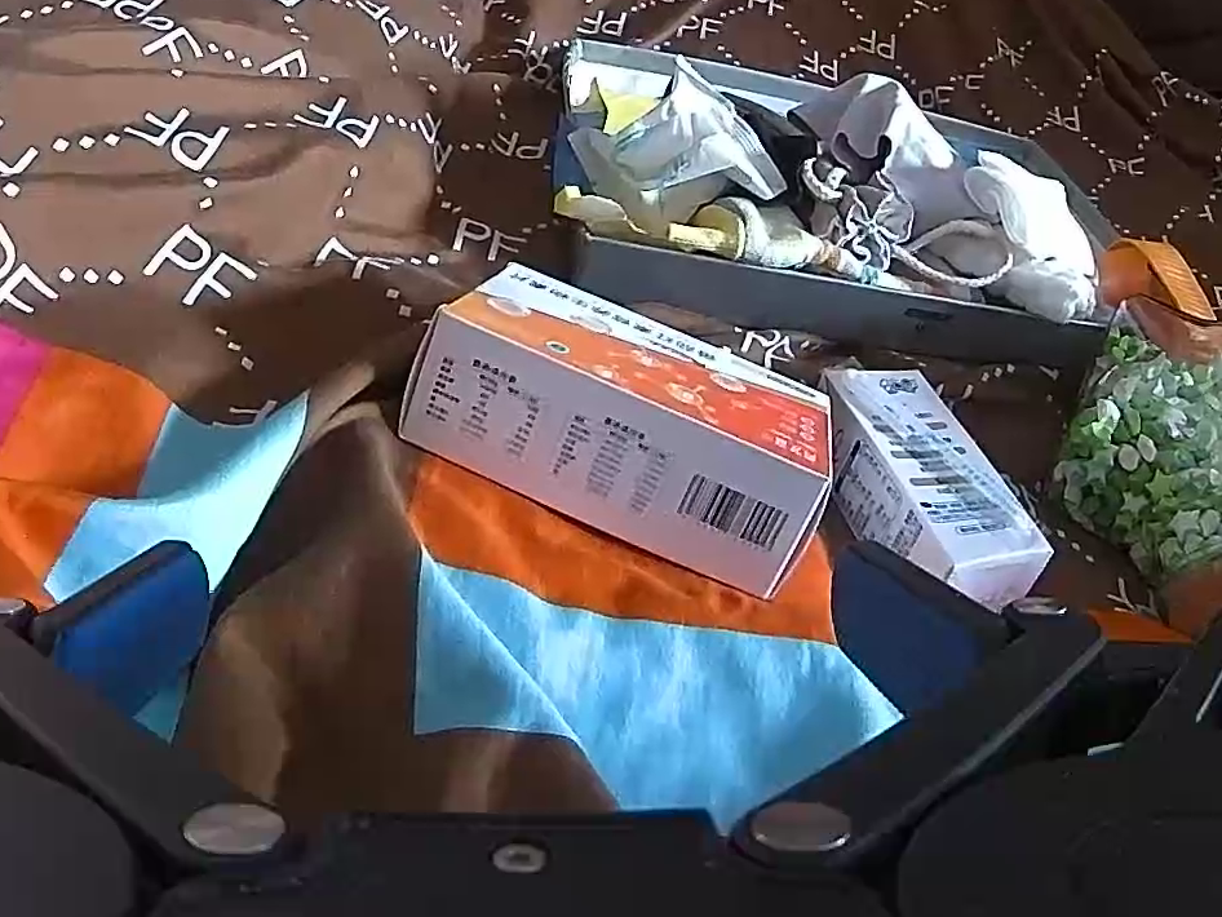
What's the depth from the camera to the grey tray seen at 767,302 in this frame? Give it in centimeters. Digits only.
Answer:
41.9
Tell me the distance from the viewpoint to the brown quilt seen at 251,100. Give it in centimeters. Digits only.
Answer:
37.4
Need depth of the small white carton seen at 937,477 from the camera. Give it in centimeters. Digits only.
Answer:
33.8
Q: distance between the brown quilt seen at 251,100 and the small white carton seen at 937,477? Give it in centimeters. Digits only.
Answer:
30.7
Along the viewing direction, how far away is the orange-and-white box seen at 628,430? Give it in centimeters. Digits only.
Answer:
28.0
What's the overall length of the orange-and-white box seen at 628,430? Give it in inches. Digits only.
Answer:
5.1
